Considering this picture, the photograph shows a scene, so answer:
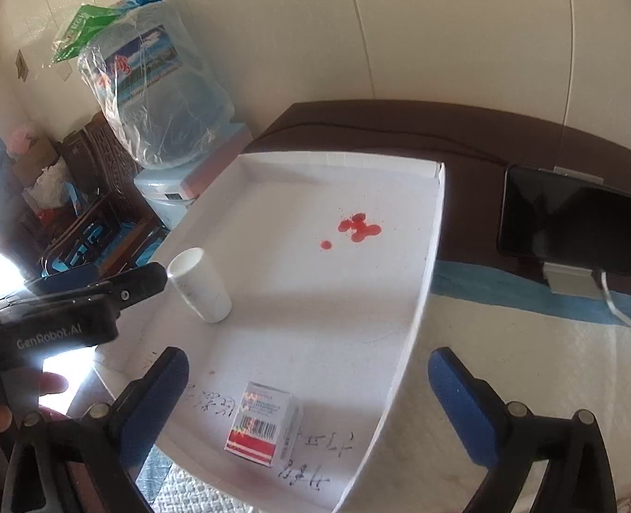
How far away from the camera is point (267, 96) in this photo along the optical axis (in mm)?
589

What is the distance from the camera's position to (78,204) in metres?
1.061

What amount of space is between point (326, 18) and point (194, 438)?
0.629 m

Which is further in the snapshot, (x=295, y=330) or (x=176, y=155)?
(x=176, y=155)

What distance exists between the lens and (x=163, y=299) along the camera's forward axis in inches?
10.53

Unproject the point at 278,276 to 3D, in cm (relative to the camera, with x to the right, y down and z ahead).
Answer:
(-3.3, 1.7, 25.4)

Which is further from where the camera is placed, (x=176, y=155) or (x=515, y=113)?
(x=176, y=155)

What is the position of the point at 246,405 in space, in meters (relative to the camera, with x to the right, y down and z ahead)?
(-0.042, 0.090, 0.153)

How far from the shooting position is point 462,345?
176mm

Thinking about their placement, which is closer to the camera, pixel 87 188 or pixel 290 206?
pixel 290 206

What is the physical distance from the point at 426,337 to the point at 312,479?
12.5cm

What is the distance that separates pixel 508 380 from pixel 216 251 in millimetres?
293

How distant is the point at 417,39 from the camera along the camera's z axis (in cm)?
36.8

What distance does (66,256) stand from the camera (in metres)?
0.981

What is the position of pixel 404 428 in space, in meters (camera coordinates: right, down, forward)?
(0.057, 0.109, 0.152)

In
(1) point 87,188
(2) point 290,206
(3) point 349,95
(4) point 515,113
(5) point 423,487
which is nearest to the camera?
(5) point 423,487

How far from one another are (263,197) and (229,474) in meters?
0.287

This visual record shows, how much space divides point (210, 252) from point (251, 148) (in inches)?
8.64

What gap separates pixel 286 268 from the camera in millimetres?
257

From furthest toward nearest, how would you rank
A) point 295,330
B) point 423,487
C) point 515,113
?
point 515,113 > point 295,330 > point 423,487

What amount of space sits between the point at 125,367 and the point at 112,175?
3.753ft

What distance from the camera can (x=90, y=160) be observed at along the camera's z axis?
1.033 metres

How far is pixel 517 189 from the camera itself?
0.174 m
